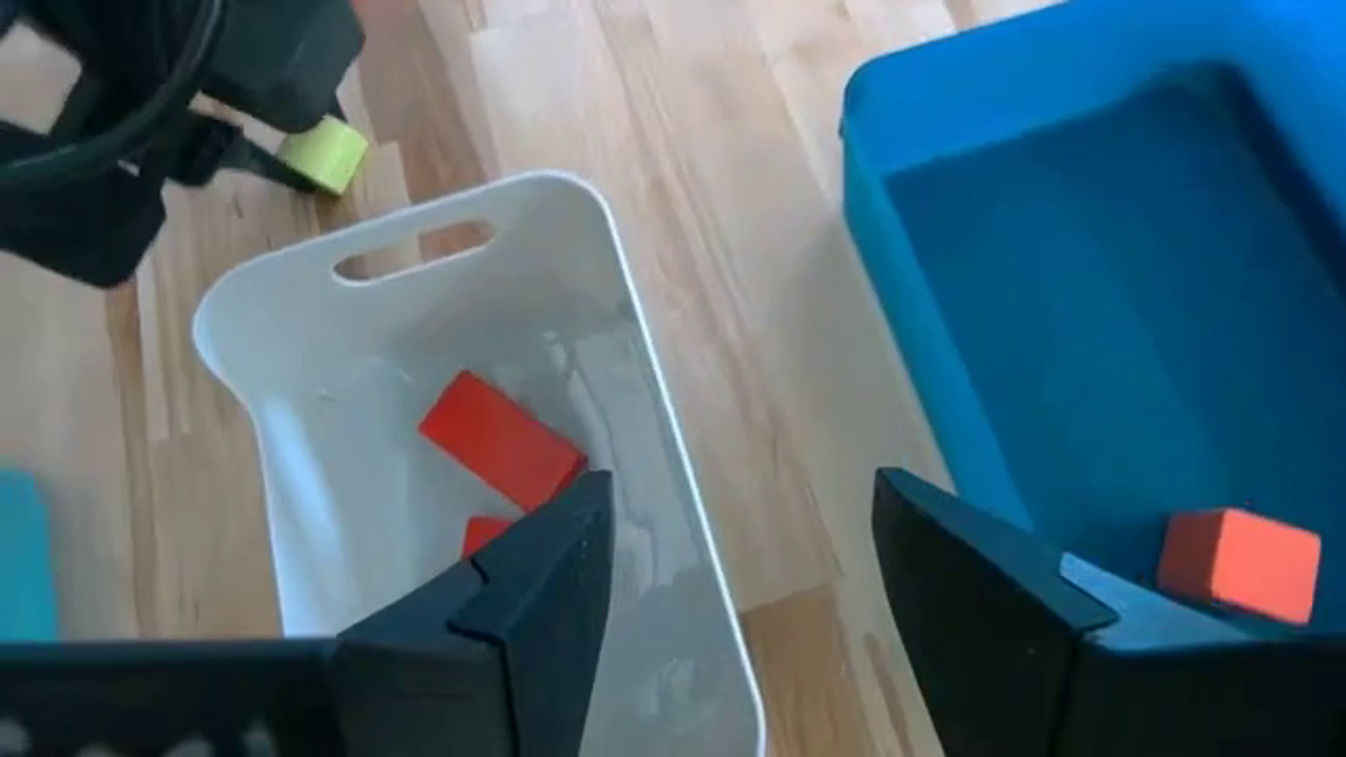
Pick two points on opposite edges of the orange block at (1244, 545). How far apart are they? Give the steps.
Actual size ≈ 3.1 cm
Endpoints: (1231, 605), (1252, 513)
Apparent size = √((1252 − 1231)² + (605 − 513)²) = 94 px
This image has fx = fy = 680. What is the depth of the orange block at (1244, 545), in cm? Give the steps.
Distance = focal length × actual size ÷ apparent size = 680 × 3.1 ÷ 94 = 22.4 cm
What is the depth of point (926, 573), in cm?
8.6
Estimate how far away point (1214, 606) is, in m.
0.226
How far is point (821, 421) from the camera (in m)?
0.272
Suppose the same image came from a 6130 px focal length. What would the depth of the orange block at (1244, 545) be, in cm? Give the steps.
Distance = focal length × actual size ÷ apparent size = 6130 × 3.1 ÷ 94 = 202.2 cm
